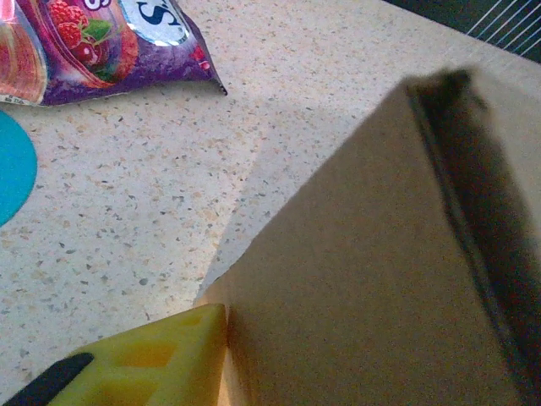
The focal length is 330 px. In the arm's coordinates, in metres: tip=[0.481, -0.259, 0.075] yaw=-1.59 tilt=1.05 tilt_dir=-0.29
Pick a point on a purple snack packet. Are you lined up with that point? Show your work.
Purple snack packet: at (68, 51)
Going straight down, the gripper lands at: (216, 345)
Gap right in the picture ≈ -0.089 m
Gap up in the picture ≈ 0.121 m
Picture right, in the arm's axes = (cos(yaw), sin(yaw)) = (cos(-1.59), sin(-1.59)) = (-0.019, -1.000)
Picture up, in the arm's axes = (-sin(yaw), cos(yaw)) = (1.000, -0.019)
Move = gap right · picture right + gap up · picture up = -0.089 · (-0.019, -1.000) + 0.121 · (1.000, -0.019) = (0.123, 0.087) m
Goal = tip + move = (0.481, -0.259) + (0.123, 0.087) = (0.604, -0.172) m
Distance to move = √(0.123² + 0.087²) = 0.151 m
Lined up (within 0.02 m)? 0.151 ≥ 0.02, so no
